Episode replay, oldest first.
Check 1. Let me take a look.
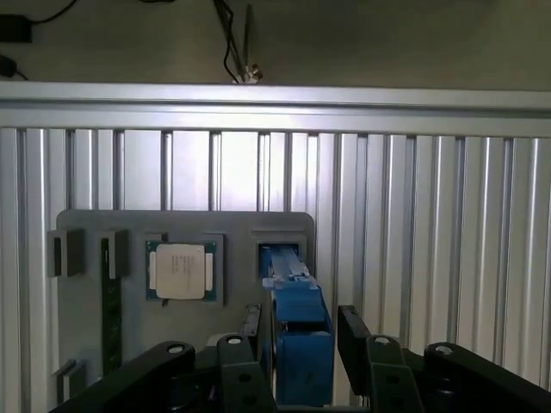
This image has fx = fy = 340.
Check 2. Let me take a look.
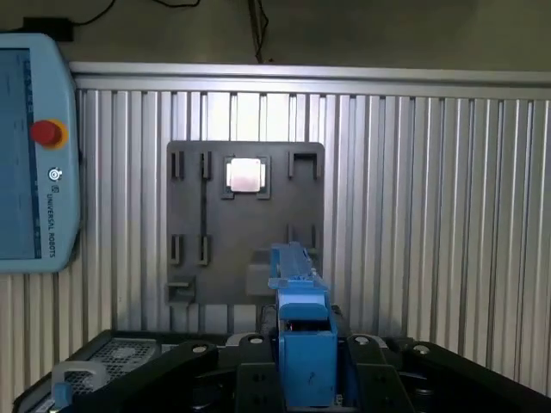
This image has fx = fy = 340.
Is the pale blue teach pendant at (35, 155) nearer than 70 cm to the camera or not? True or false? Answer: True
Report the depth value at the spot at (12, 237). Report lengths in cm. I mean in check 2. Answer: ~42.6 cm
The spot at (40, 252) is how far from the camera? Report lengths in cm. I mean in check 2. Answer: ~42.4 cm
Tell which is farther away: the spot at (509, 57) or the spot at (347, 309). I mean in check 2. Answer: The spot at (509, 57)
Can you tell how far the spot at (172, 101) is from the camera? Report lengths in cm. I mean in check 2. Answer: ~44.9 cm
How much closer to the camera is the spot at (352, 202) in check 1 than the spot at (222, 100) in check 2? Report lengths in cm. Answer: 17.1 cm
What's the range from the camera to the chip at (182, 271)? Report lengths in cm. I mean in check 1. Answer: ~25.4 cm
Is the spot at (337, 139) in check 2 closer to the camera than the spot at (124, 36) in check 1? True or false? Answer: True
